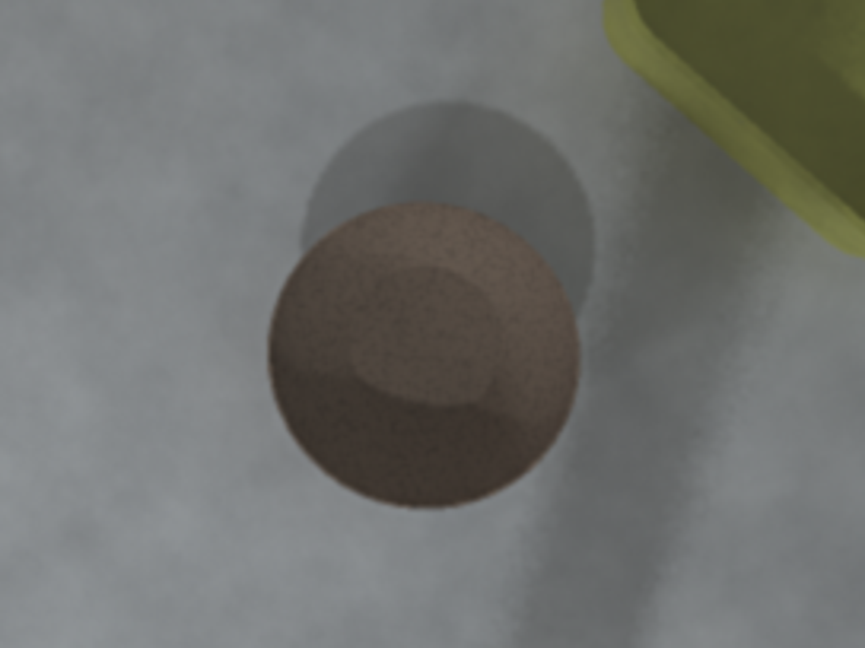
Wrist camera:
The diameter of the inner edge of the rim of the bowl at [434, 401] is 11.1 cm.
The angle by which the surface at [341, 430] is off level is 49 degrees.
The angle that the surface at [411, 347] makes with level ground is 0 degrees.
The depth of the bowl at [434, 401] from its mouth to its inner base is 3.2 cm.
